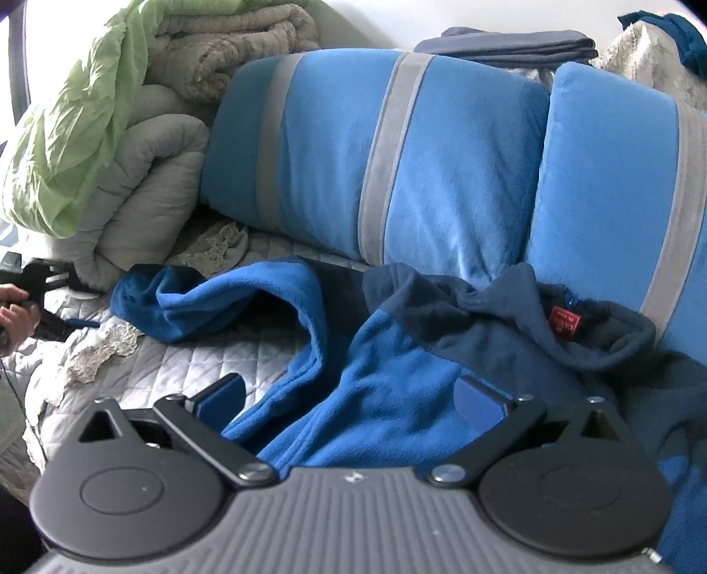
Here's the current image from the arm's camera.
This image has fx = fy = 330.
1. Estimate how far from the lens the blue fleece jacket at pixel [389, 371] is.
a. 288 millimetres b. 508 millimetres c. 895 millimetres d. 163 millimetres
a.
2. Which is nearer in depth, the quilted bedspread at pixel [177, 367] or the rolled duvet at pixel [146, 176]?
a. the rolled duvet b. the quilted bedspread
b.
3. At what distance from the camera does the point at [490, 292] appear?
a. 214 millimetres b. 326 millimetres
b.
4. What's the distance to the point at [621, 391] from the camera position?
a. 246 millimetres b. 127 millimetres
a.
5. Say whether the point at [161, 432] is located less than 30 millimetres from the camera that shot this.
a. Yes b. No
b.
